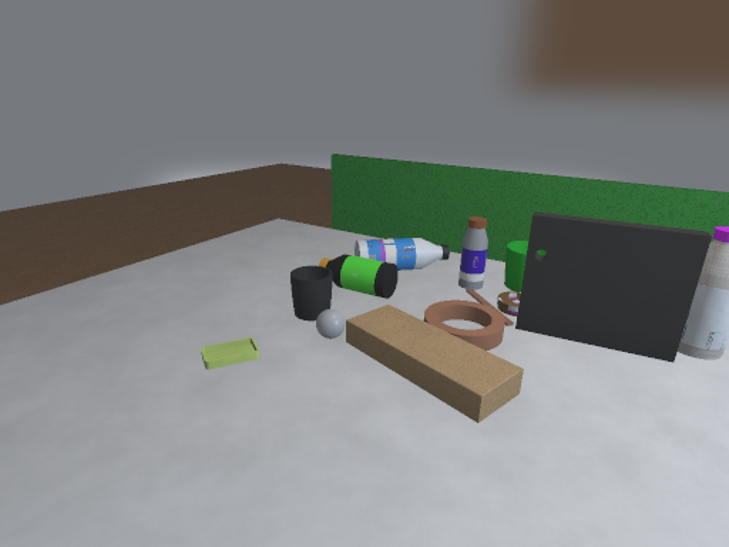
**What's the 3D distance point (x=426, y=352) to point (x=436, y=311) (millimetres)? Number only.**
133

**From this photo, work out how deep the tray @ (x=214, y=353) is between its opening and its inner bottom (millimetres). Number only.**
8

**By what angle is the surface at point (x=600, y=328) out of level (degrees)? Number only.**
90

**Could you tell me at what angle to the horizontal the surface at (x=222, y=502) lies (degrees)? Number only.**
0

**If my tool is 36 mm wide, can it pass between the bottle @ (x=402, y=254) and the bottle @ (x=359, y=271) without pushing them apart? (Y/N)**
N

